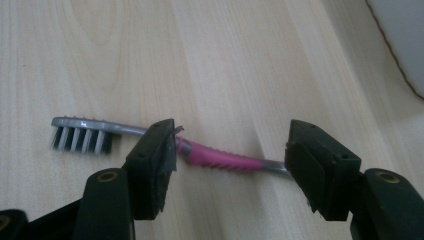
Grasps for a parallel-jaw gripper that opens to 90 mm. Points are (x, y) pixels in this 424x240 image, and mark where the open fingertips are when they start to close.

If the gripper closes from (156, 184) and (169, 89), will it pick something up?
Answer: No

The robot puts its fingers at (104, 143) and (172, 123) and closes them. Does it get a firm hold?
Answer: No

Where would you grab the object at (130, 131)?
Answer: [[91, 177], [108, 103]]

